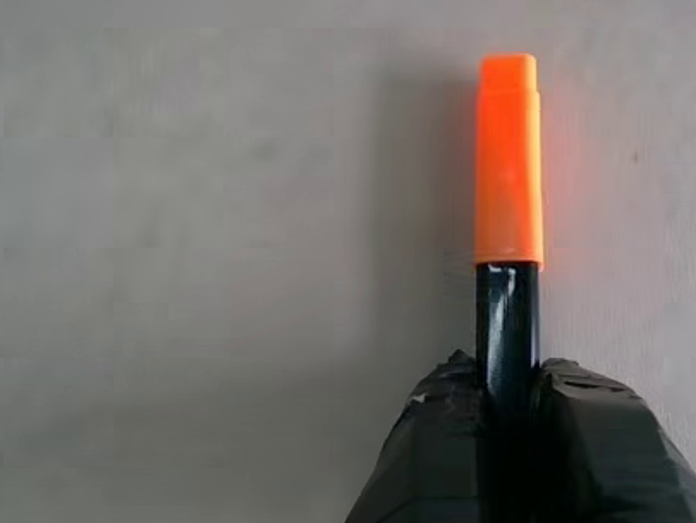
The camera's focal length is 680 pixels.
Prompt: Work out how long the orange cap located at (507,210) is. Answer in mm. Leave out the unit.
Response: 32

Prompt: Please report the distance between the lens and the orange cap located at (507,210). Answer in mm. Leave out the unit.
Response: 102

